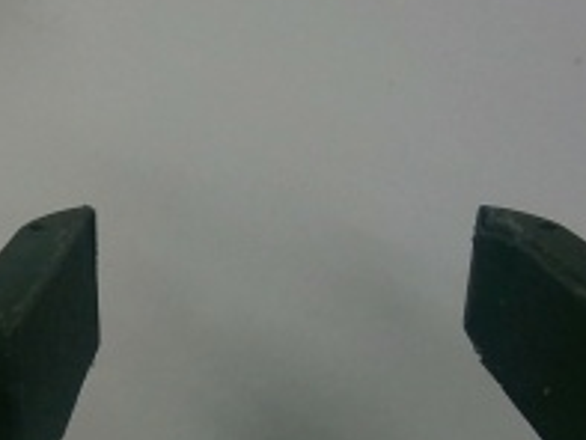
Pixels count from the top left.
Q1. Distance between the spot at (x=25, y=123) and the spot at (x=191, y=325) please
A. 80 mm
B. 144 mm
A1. A.

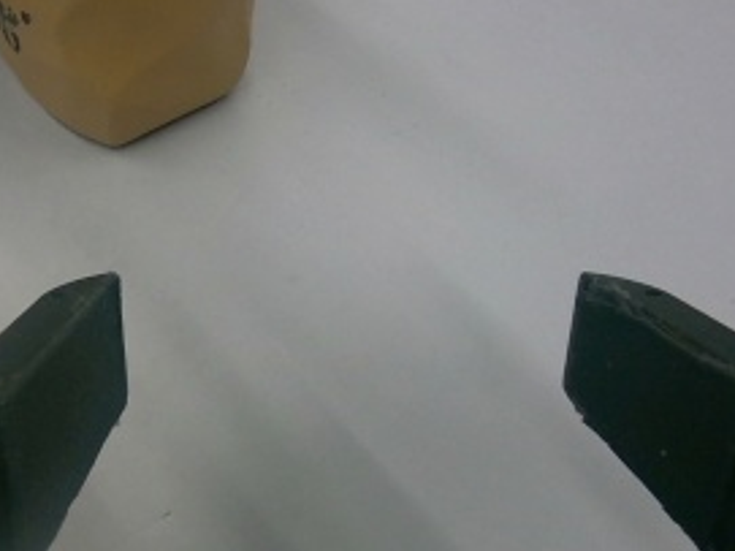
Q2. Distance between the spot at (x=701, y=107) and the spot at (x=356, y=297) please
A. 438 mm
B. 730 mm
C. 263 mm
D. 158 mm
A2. D.

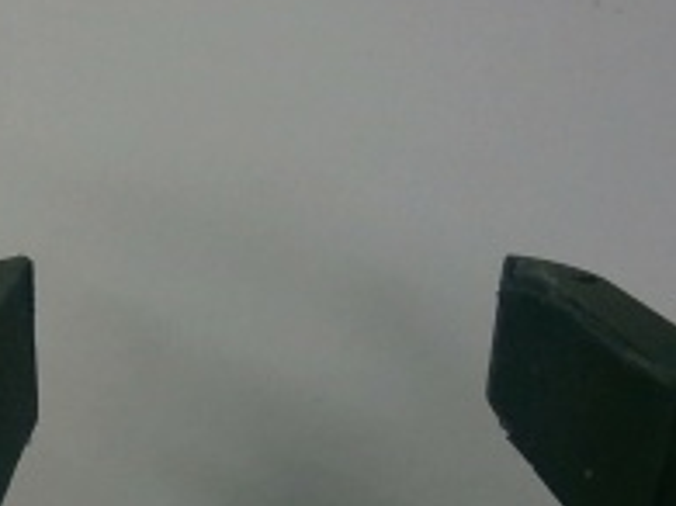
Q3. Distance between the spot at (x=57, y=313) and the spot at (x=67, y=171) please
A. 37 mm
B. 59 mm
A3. A.

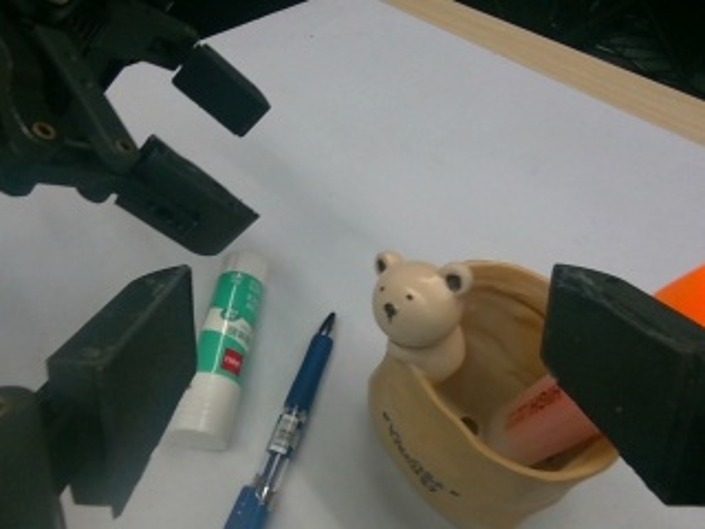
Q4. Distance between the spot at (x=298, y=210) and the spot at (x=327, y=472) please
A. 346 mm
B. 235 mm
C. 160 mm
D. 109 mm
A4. C.

